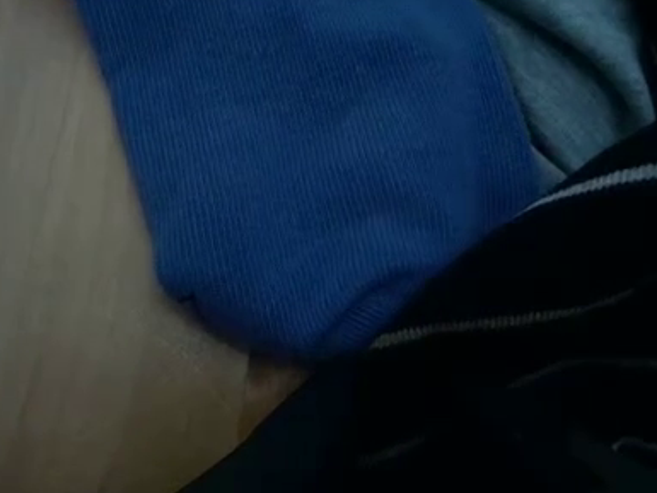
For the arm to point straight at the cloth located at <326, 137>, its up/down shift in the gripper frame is 4.6 centimetres up.
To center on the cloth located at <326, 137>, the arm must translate left.
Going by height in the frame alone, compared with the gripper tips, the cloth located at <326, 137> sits higher.
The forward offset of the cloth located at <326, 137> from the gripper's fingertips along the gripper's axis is 1.8 centimetres.
